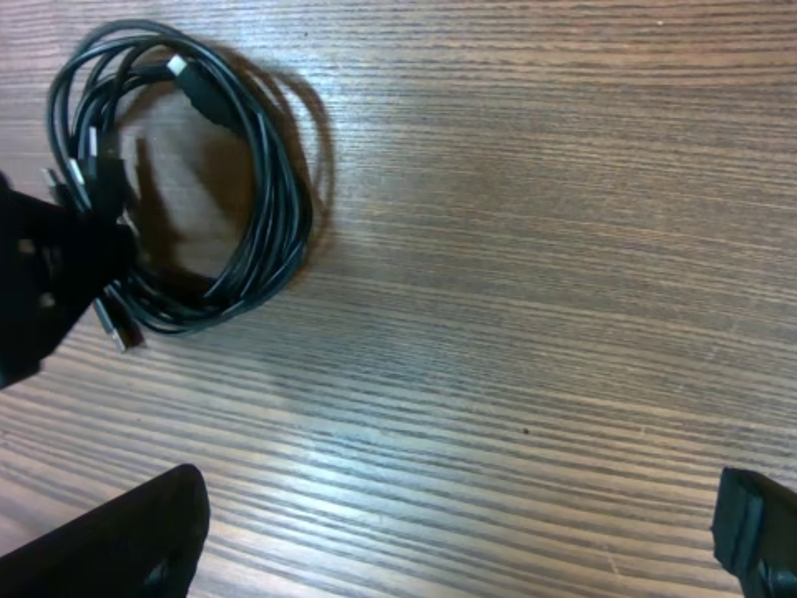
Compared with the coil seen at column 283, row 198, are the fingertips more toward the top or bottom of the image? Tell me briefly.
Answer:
The fingertips are nearer the bottom of the image than the coil seen at column 283, row 198.
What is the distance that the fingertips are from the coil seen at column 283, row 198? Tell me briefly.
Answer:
17.7 centimeters, roughly.
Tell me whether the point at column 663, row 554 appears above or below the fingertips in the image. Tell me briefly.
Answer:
In the image, the point at column 663, row 554 is below the fingertips.
